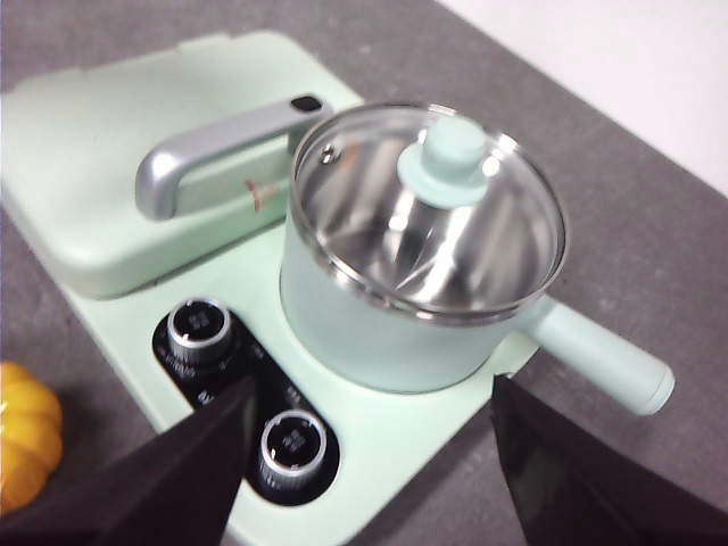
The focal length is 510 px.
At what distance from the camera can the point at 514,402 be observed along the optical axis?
0.10 metres

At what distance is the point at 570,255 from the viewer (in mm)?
499

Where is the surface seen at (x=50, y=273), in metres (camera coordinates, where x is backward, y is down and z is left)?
(-0.306, 0.001, 0.191)

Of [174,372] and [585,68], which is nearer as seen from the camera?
[174,372]

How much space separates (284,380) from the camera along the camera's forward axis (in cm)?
29.6

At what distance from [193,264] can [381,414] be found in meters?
0.15

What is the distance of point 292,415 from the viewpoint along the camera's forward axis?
0.872 feet

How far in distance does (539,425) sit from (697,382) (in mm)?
426

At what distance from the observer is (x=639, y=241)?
1.755ft

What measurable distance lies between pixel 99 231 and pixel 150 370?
84mm

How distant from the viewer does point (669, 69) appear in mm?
609

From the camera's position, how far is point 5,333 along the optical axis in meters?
0.33

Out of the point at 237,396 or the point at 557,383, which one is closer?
the point at 237,396

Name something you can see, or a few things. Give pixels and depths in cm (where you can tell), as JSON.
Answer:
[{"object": "lid", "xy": [425, 209]}, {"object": "wide mint-green griddle cover", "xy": [113, 148], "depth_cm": 33.0}, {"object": "small steamer", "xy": [398, 331], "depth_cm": 25.3}]

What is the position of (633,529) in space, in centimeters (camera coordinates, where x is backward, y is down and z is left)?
(-6.6, 3.3, -3.3)

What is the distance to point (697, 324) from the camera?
478 mm

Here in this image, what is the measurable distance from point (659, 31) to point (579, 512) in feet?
2.22

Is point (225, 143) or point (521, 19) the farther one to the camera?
point (521, 19)
